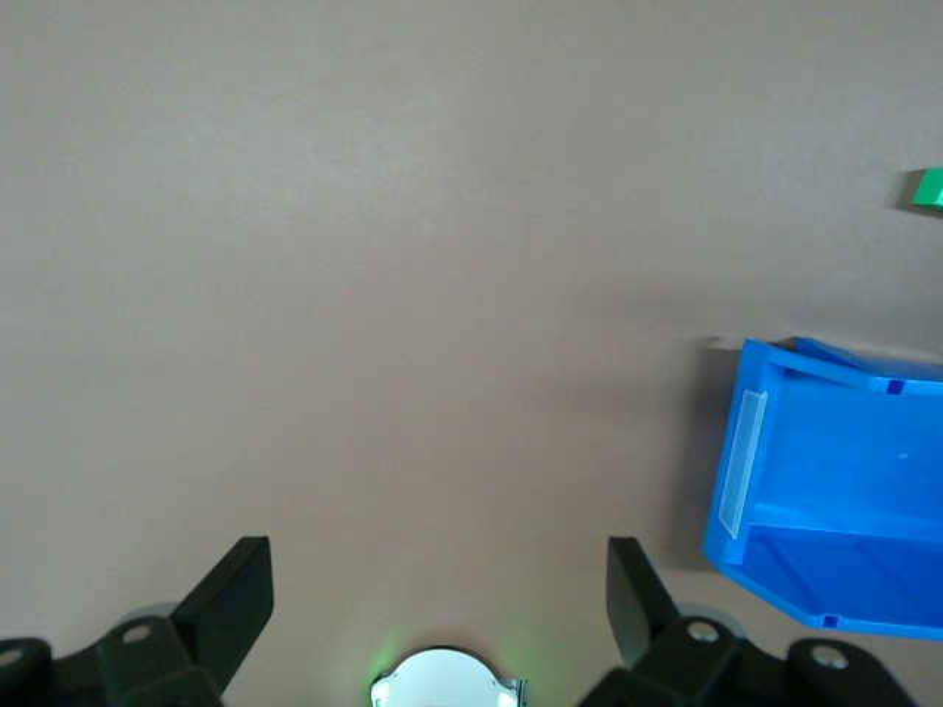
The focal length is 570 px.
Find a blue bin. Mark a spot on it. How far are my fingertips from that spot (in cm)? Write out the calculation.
Where the fingertips would meet: pixel (439, 575), depth ≈ 16.4 cm
Blue bin: pixel (827, 522), depth ≈ 64.9 cm
Forward = object depth - fingertip depth = 64.9 - 16.4 = 48.5 cm
Right of the fingertips ≈ 41.4 cm
Down from the fingertips ≈ 12.4 cm
Total distance = sqrt(forward^2 + right^2 + down^2) = sqrt(48.5^2 + 41.4^2 + 12.4^2) = 65.0 cm
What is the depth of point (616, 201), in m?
0.580
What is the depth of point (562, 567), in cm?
68.3
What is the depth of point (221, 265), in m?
0.618
